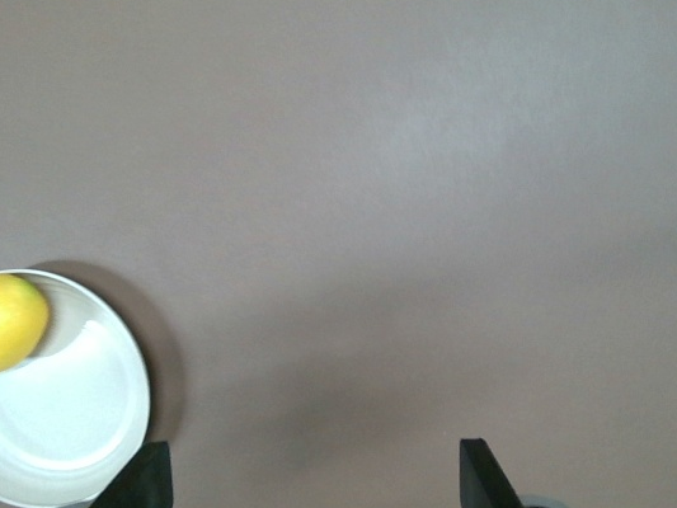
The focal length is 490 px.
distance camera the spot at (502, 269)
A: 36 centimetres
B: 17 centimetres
A: 36 centimetres
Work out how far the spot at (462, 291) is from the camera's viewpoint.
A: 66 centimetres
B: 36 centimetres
B: 36 centimetres
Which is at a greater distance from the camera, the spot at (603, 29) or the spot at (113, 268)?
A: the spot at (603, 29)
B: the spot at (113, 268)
B: the spot at (113, 268)
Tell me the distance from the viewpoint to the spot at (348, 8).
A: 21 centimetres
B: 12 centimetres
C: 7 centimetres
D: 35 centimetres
D: 35 centimetres
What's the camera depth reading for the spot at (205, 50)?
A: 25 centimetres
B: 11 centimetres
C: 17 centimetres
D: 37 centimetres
D: 37 centimetres
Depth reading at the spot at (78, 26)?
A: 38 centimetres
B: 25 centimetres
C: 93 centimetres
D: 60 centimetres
A: 38 centimetres
